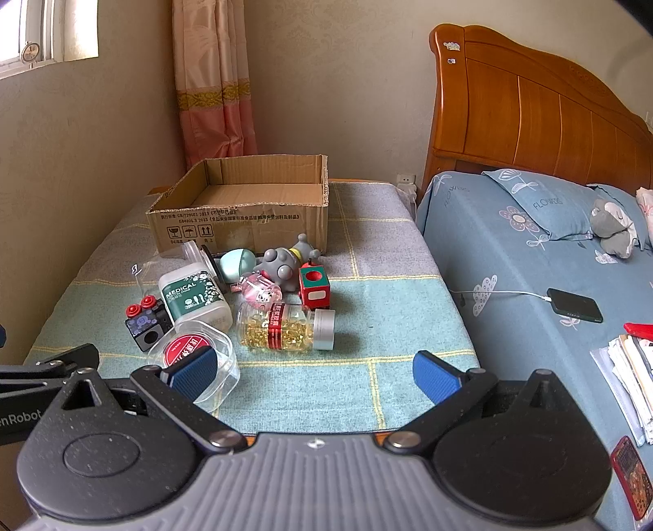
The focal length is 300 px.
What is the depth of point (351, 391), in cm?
25.9
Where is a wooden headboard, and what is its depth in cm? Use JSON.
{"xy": [511, 105], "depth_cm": 85.3}
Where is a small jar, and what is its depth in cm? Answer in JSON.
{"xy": [284, 327], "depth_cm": 27.2}
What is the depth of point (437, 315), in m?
0.333
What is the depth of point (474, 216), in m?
0.768
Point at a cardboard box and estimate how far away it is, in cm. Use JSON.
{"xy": [257, 190], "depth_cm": 56.4}
